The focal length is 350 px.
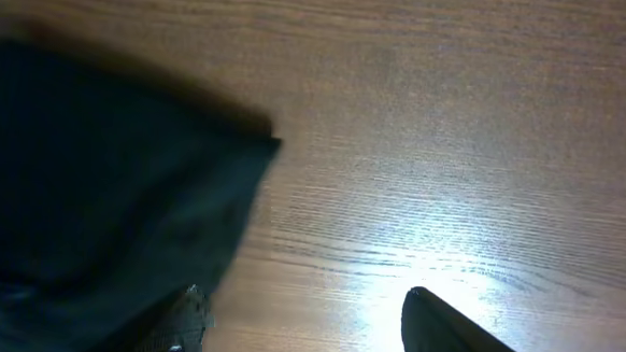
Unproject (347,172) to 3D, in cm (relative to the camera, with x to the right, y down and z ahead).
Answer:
(2.4, -0.2, 24.8)

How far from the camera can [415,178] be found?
250mm

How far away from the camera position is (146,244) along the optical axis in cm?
26.0

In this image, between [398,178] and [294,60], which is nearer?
[294,60]

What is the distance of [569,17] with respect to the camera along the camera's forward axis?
0.217m

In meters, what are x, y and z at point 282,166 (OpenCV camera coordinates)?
(-0.022, -0.007, 0.246)

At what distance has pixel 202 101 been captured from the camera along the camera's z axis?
0.230 meters

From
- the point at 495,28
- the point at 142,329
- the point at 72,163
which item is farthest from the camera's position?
the point at 72,163

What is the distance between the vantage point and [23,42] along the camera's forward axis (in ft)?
0.706

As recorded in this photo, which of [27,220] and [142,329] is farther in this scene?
[27,220]

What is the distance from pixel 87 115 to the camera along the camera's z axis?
23.0 cm

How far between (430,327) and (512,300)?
0.258 m

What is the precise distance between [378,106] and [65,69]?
0.678 ft

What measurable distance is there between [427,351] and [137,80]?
8.92 inches

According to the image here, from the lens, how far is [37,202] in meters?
0.250

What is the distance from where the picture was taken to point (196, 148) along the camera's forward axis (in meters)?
0.236

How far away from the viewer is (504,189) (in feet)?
0.834

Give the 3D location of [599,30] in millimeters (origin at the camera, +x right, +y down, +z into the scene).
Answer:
(178, -90, 220)

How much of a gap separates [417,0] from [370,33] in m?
0.033

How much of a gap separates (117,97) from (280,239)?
15.0 cm

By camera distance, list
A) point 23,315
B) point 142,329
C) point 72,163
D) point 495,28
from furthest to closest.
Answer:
1. point 23,315
2. point 72,163
3. point 495,28
4. point 142,329

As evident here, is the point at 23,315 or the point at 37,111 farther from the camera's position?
the point at 23,315

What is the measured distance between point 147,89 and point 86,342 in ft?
0.730
